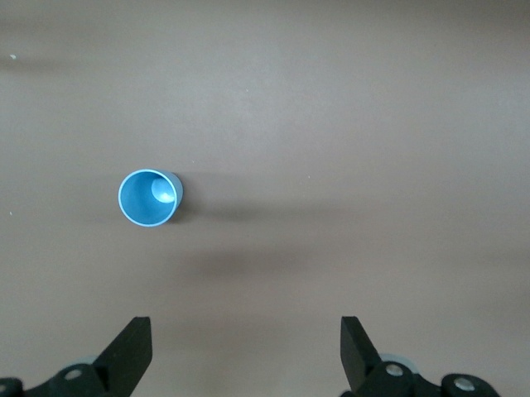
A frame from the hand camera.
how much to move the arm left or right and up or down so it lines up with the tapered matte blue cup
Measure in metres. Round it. 0.18 meters left, 0.04 meters up
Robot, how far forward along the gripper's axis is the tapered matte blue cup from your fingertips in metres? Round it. 0.37 meters
